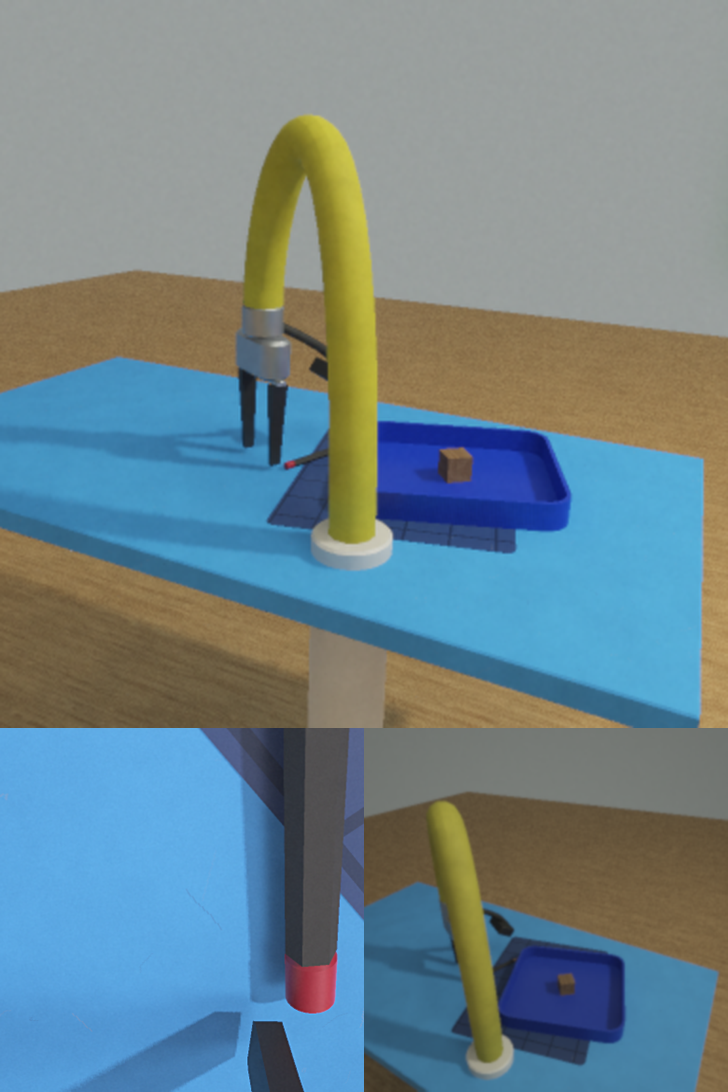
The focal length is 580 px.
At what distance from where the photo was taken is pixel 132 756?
10.6 cm

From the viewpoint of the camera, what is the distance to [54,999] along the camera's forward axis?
0.464 ft

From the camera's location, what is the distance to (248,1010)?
145mm

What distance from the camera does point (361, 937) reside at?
0.132 metres

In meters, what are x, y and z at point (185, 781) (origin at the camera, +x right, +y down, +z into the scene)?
(0.001, -0.024, 0.110)

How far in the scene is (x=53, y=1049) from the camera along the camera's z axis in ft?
0.498

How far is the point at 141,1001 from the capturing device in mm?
142

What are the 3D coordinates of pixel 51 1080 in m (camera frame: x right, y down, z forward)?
(-0.036, 0.047, 0.159)

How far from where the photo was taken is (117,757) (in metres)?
0.106

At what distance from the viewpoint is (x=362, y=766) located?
10.9cm

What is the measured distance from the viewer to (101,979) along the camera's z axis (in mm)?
138
